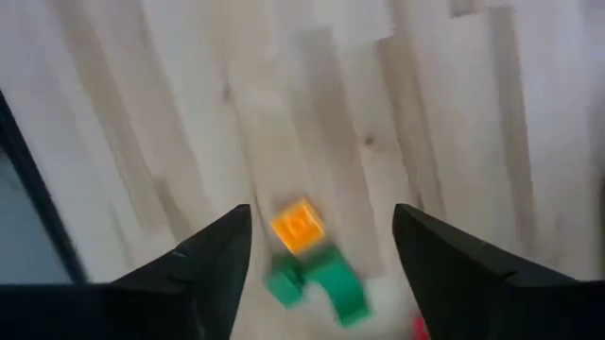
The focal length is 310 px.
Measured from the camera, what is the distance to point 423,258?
0.09 meters

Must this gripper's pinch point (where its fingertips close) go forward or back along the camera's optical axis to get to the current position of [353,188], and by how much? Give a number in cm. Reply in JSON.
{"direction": "forward", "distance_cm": 15.2}

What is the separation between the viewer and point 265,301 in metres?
0.29

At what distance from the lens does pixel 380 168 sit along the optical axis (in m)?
0.26

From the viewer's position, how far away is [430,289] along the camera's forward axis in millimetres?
84

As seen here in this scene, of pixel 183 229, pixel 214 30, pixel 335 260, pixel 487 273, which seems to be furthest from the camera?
pixel 183 229

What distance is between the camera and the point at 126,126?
0.26 metres

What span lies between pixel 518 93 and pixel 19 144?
1.373 feet

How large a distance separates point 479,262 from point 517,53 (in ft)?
0.75

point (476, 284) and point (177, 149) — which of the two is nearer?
point (476, 284)

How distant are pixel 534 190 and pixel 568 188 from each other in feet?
0.09

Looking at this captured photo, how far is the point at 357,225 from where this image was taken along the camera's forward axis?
0.881ft

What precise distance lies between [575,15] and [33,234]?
1.602 ft

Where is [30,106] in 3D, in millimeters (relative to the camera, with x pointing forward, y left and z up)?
(262, 233, 53)

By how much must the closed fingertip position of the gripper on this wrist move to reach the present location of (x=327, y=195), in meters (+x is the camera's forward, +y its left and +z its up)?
(0.155, -0.011, -0.004)

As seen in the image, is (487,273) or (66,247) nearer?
(487,273)

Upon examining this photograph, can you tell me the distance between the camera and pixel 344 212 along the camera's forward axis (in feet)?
0.87

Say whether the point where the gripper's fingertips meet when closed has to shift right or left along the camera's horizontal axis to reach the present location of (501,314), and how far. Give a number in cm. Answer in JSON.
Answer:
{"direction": "right", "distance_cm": 2.8}

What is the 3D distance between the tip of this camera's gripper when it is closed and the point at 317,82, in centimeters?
15.8

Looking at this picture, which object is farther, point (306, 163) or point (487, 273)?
point (306, 163)

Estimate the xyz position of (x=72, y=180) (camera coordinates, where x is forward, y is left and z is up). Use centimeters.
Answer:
(27.6, 20.8, -1.2)

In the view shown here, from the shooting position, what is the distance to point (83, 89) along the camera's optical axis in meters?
0.26

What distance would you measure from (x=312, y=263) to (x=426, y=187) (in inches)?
4.57

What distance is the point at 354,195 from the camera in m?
0.26

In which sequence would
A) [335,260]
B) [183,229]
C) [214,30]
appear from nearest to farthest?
[214,30], [335,260], [183,229]

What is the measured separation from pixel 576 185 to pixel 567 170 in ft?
0.05

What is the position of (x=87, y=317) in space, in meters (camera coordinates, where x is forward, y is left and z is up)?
(0.036, 0.025, -0.018)
